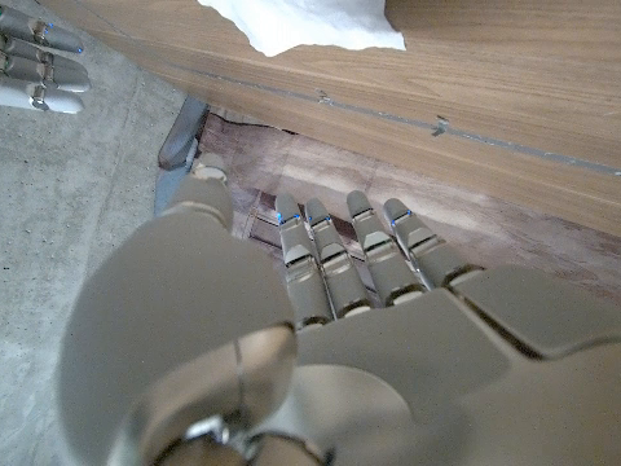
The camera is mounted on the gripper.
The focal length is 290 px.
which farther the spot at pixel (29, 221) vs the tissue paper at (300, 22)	the spot at pixel (29, 221)
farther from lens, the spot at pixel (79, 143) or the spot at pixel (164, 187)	the spot at pixel (164, 187)
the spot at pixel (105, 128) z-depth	77 centimetres
